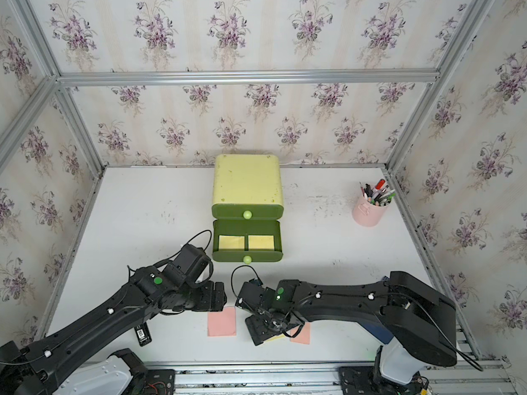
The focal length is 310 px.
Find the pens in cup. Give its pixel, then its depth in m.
(380, 194), 1.015 m
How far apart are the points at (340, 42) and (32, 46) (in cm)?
88.3
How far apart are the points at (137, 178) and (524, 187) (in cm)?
120.5
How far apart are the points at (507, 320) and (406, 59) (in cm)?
77.5
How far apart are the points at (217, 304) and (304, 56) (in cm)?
76.4
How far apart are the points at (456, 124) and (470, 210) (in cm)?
26.6
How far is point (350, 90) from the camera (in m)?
1.038
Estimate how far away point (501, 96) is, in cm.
79.8
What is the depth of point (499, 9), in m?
0.785
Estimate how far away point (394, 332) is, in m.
0.448
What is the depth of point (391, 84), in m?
1.022
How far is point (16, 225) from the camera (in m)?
0.814
